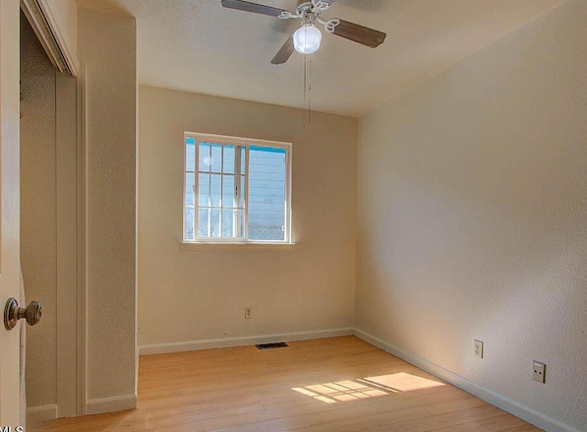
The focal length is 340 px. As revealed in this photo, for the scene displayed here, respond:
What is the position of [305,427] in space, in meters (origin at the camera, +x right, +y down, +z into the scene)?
(0.07, 1.24, 1.97)

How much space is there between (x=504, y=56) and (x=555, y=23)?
308 mm

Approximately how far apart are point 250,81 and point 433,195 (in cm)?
184

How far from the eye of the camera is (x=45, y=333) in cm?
196

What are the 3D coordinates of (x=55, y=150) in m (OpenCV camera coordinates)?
(-1.40, -0.39, 1.98)

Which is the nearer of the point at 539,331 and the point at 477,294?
the point at 539,331

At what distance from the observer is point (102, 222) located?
2.08m

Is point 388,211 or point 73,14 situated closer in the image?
point 73,14

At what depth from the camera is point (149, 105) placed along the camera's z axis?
10.2ft

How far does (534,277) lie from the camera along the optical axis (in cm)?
207

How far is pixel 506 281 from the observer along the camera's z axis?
2227mm

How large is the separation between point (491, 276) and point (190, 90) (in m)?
2.94

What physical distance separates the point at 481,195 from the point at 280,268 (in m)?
1.97

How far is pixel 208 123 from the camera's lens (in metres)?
3.30

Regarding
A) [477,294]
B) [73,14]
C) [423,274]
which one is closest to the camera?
[73,14]

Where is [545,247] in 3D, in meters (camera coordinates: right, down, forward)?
(1.49, 0.19, 2.02)

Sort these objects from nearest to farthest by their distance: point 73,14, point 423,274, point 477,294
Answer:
1. point 73,14
2. point 477,294
3. point 423,274

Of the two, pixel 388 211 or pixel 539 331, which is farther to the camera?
pixel 388 211

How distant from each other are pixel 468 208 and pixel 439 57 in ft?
3.76

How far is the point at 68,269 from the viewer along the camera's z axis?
6.52 ft

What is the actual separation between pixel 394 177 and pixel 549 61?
4.80 ft

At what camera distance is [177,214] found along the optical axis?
10.4ft

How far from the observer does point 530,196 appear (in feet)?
6.91
